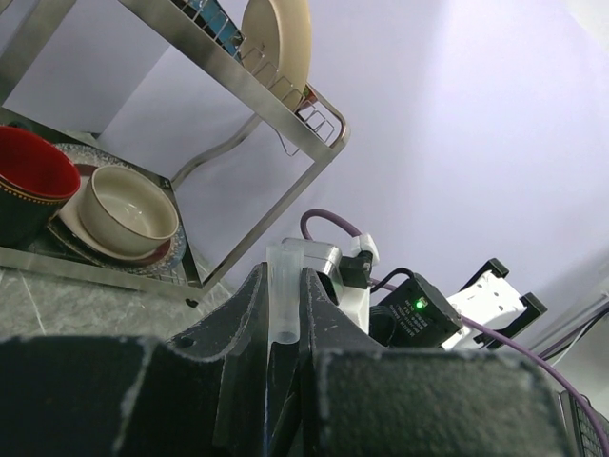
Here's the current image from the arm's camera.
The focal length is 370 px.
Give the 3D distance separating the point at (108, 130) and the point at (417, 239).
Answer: 30 inches
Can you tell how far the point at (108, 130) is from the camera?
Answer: 35 inches
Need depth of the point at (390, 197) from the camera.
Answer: 31 inches
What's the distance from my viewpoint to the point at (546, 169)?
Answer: 28 inches
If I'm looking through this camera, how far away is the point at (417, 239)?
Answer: 31 inches
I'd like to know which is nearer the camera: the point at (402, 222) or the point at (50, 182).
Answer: the point at (50, 182)
